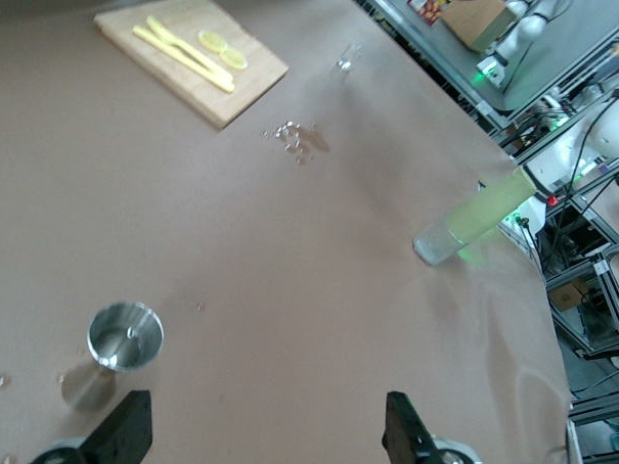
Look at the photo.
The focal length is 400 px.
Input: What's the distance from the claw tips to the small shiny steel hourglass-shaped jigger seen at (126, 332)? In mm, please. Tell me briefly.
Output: 156mm.
